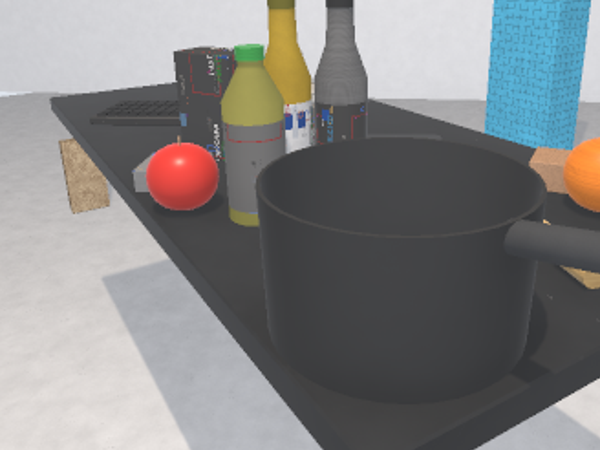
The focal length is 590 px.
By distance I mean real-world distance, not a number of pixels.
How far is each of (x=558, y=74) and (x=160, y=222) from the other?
211.0cm

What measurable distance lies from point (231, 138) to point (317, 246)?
275 mm

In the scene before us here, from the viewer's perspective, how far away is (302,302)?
0.378 meters

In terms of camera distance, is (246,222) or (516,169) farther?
(246,222)

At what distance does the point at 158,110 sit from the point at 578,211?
0.720 meters

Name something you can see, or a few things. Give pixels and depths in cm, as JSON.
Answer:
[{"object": "bottle", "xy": [251, 130], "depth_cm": 58.3}, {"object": "pot", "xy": [472, 282], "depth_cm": 34.5}]

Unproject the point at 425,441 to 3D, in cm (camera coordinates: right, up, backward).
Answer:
(7.2, -12.3, -35.2)

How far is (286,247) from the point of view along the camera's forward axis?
37.2 cm

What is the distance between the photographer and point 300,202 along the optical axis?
497 mm

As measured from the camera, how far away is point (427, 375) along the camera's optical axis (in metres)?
0.368

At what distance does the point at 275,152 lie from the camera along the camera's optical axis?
1.974 ft

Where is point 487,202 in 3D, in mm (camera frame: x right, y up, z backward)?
(152, 19, -478)

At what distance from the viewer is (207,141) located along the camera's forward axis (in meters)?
0.833

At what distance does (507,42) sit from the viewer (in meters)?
2.424

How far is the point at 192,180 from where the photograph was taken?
632 millimetres

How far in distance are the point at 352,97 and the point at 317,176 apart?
0.523 ft
